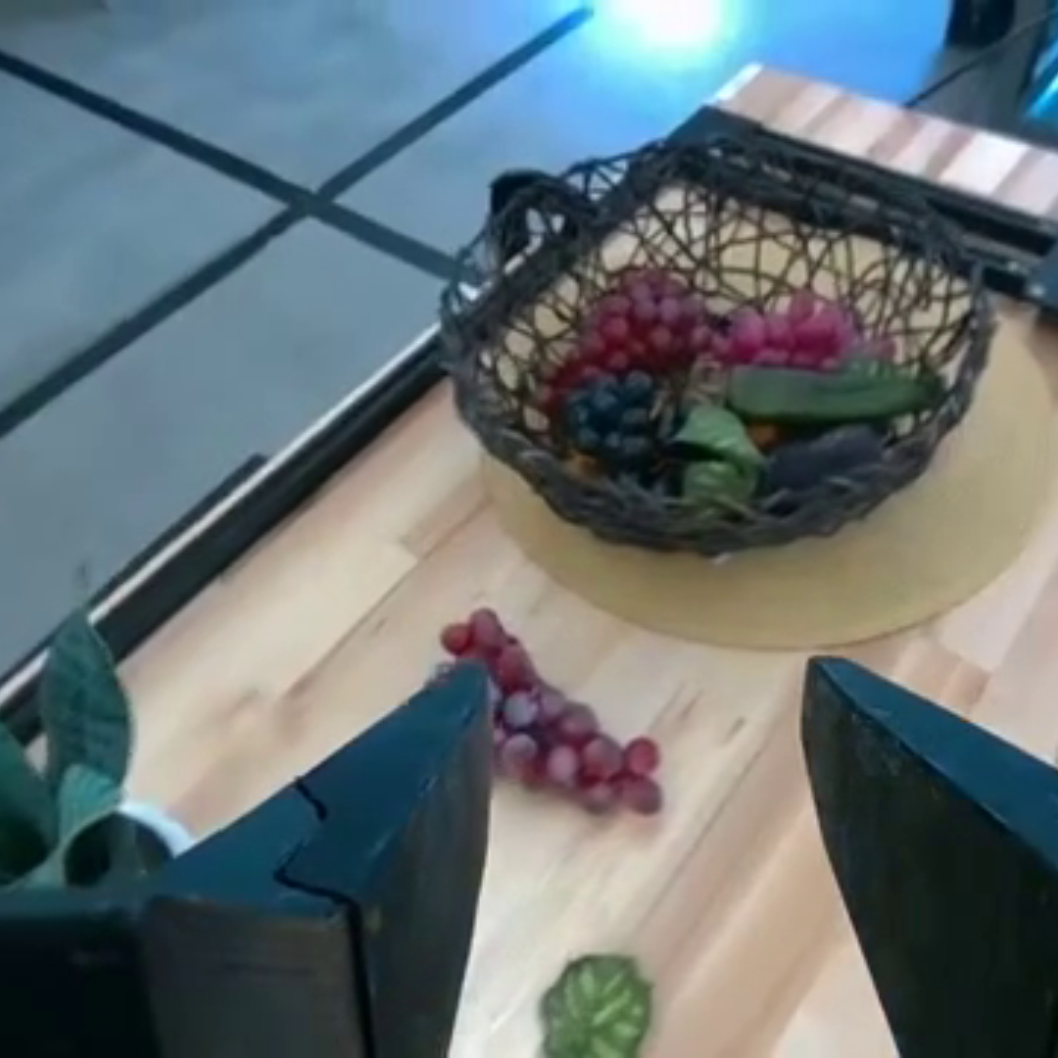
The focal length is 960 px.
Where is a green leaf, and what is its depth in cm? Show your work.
Location: (598, 1000)
Endpoints: (542, 1006), (650, 1006)
Size in the image = 650 - 542 = 108 px
Real size ≈ 4.8 cm
Distance = focal length × real size / size in the image = 960 × 4.8 / 108 = 42.7 cm
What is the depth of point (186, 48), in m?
2.79
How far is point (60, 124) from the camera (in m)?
2.58
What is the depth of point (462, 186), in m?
2.28
